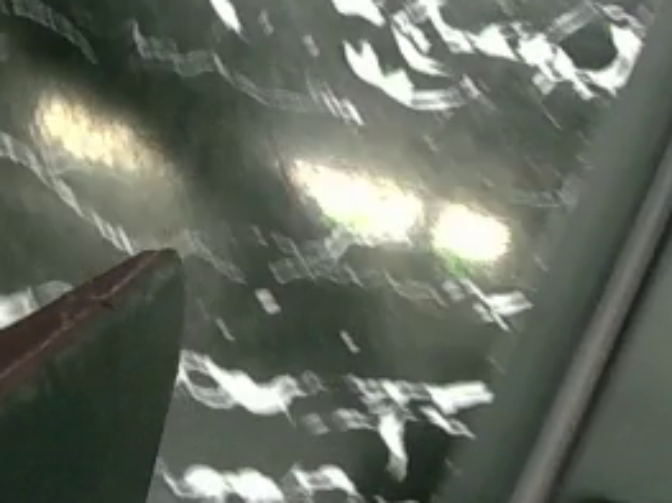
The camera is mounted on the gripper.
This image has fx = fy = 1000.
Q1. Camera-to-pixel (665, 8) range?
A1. ~29.7cm

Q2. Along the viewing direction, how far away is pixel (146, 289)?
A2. ~13.4cm

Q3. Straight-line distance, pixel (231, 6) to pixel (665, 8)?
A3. ~13.4cm

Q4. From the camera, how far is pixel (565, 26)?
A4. ~29.3cm

